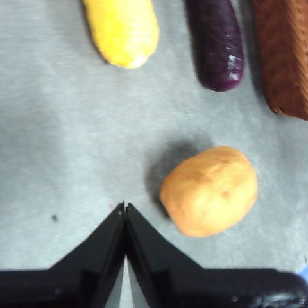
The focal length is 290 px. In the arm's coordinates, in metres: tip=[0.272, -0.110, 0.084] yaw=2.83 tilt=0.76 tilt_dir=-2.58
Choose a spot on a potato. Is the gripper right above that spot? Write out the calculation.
Potato: pixel (209, 190)
Going straight down, the gripper lands at: (66, 213)
Gap right in the image ≈ 0.085 m
Gap up in the image ≈ 0.016 m
Image right, in the arm's axes = (cos(yaw), sin(yaw)) = (cos(2.83), sin(2.83)) = (-0.952, 0.307)
Image up, in the arm's axes = (-sin(yaw), cos(yaw)) = (-0.307, -0.952)
Move = gap right × image right + gap up × image up = 0.085 × (-0.952, 0.307) + 0.016 × (-0.307, -0.952) = (-0.086, 0.011) m
Target = tip + move = (0.272, -0.110) + (-0.086, 0.011) = (0.186, -0.099) m
Length of the move = √((-0.086)² + 0.011²) = 0.087 m
Lined up (within 0.02 m)? 0.087 ≥ 0.02, so no
